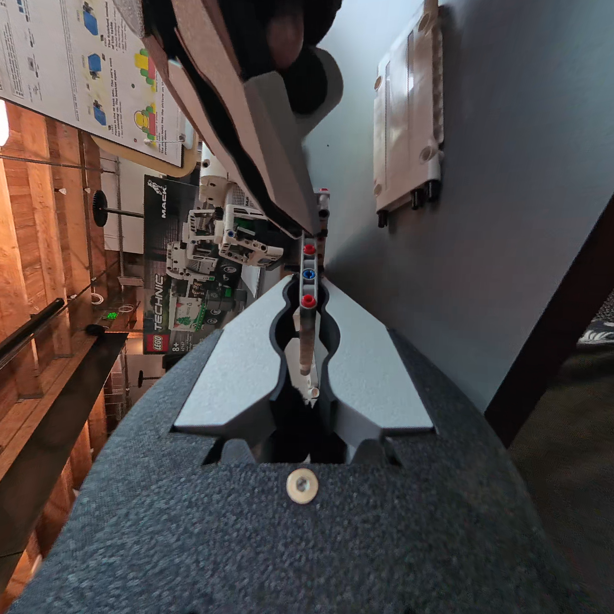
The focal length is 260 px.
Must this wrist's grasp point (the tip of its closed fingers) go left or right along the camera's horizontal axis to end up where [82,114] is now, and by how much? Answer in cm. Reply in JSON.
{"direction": "left", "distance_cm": 44.3}

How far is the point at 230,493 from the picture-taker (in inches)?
1.91

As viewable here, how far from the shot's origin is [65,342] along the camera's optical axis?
4842mm

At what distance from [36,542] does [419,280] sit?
7.272 meters

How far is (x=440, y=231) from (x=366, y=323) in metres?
0.055

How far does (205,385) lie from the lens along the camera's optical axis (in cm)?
7.4

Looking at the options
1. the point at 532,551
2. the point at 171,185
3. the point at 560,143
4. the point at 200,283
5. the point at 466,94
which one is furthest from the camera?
the point at 200,283

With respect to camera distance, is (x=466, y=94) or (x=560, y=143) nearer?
(x=560, y=143)

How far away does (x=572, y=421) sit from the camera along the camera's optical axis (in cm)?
8.5

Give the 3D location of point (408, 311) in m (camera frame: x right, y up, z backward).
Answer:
(0.050, -0.002, -0.127)

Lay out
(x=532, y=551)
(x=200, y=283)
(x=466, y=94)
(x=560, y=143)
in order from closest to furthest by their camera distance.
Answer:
(x=532, y=551) < (x=560, y=143) < (x=466, y=94) < (x=200, y=283)

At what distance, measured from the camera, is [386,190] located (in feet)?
0.448

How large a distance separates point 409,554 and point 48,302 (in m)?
6.328

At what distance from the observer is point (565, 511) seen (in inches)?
3.26

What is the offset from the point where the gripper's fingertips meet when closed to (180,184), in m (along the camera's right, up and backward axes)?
(-0.235, 0.212, -0.326)

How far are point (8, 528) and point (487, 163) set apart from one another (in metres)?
5.150

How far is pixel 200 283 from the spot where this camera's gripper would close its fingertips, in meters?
0.453

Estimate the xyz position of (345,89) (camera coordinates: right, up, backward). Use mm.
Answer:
(30, 167, -198)

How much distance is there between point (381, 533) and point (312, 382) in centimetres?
16.9

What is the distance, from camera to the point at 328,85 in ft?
0.384

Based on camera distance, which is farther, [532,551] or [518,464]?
[518,464]

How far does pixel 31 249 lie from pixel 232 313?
5.490m

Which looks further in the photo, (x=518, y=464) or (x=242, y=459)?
(x=518, y=464)

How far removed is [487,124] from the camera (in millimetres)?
97

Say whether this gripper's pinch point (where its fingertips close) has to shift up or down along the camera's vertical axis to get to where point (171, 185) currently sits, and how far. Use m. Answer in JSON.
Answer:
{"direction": "up", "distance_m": 0.209}

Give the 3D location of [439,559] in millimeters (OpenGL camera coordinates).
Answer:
(21, -40, -41)

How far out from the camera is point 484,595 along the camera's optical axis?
0.038 meters
